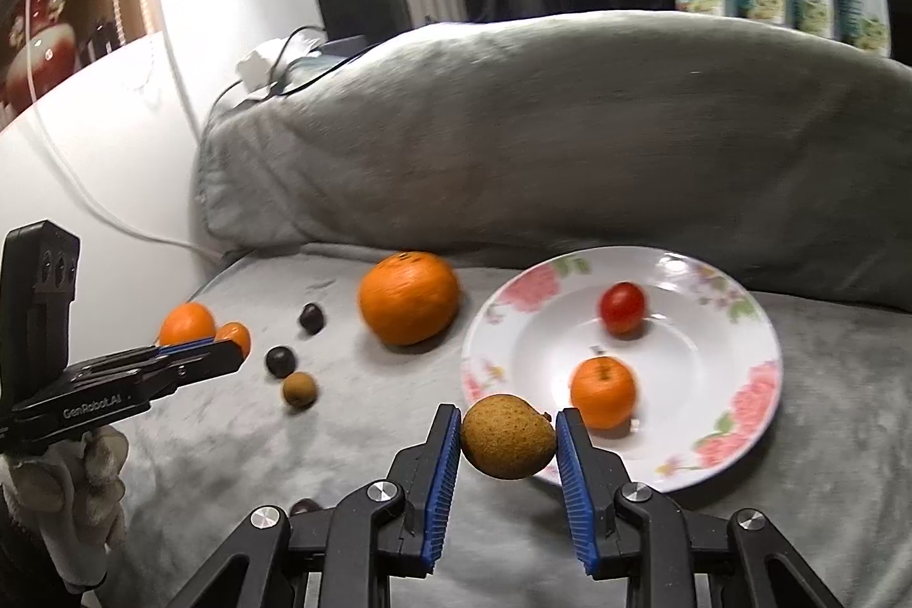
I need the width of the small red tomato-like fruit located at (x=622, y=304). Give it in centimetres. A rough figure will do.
About 3 centimetres.
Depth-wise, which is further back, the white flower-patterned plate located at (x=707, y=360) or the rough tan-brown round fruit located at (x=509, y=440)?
That's the white flower-patterned plate.
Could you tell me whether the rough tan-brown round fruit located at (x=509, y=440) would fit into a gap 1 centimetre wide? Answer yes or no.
No.
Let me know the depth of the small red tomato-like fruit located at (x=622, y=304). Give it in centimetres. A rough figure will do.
23 centimetres, roughly.
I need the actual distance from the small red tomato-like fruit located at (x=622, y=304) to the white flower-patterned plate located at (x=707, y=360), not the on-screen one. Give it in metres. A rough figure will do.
Roughly 0.06 metres.
